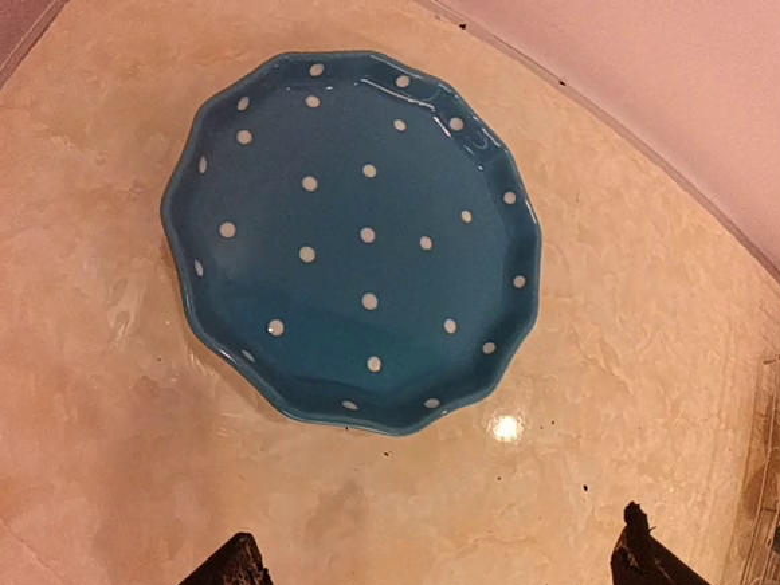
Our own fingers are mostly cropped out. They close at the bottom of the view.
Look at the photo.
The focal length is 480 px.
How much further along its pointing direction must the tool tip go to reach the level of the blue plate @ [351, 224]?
0.16 meters
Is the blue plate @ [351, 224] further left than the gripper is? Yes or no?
yes
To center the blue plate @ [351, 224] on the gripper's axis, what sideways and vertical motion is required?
0.04 meters to the left; 0.03 meters up
